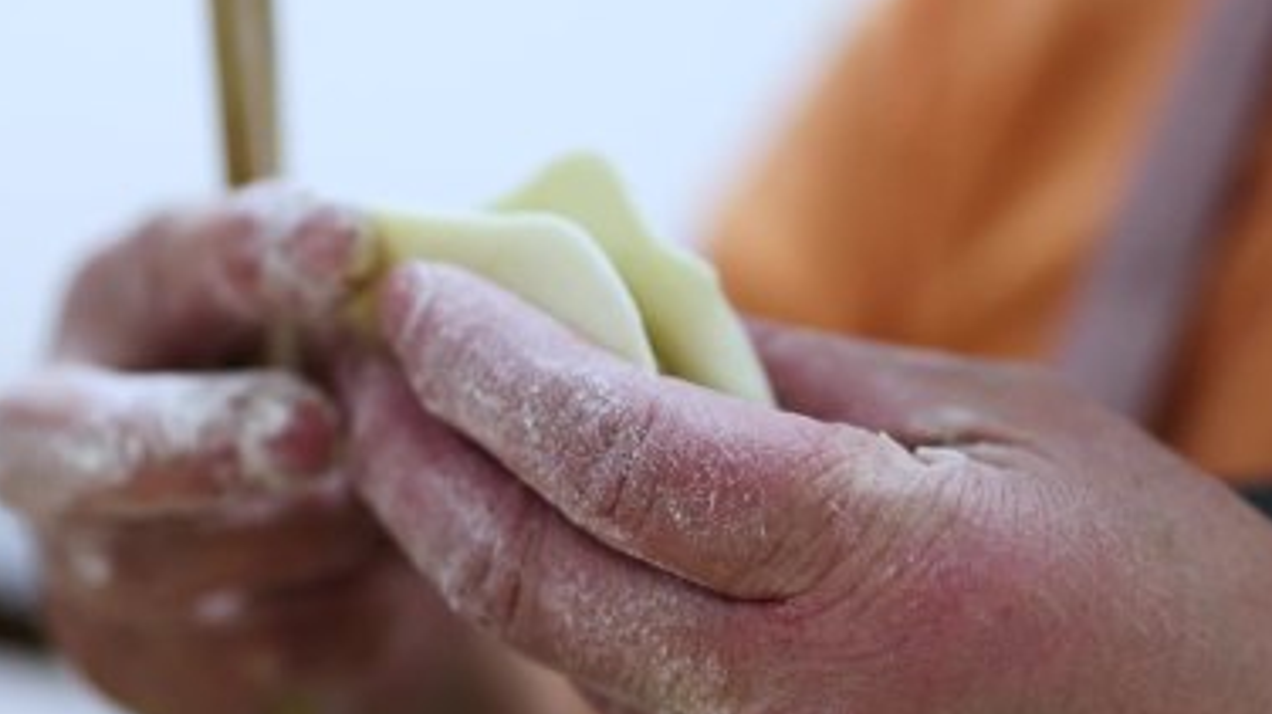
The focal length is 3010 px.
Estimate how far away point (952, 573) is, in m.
0.353
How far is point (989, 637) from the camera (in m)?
0.355
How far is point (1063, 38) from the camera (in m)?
0.565
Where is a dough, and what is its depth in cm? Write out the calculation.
Pixel: (593, 272)
Edge pixels: (383, 211), (769, 387)
Size in pixels = √((769 − 383)² + (387 − 211)²) = 424 px
True size ≈ 5.5 cm
Distance = focal length × true size ÷ size in pixels = 3010 × 5.5 ÷ 424 = 39.0 cm
